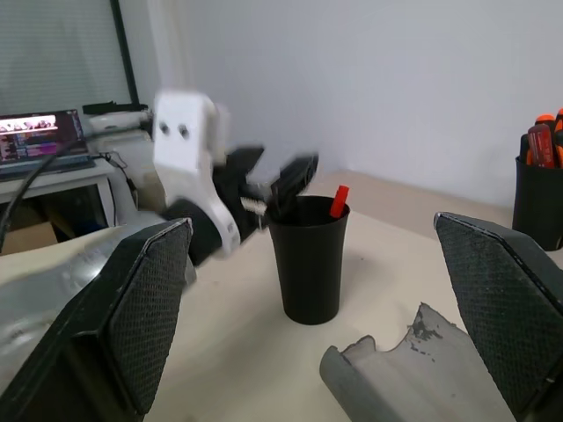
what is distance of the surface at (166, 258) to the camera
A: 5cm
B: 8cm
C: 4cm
B: 8cm
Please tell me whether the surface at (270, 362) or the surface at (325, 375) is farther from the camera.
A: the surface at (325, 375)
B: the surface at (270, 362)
B: the surface at (270, 362)
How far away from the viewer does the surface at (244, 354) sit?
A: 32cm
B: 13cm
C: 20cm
A: 32cm
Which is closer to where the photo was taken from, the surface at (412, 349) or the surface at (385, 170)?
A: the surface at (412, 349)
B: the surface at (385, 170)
A: the surface at (412, 349)
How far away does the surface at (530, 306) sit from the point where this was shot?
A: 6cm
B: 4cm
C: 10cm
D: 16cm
A: 6cm
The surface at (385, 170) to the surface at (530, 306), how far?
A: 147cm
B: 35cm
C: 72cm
C: 72cm
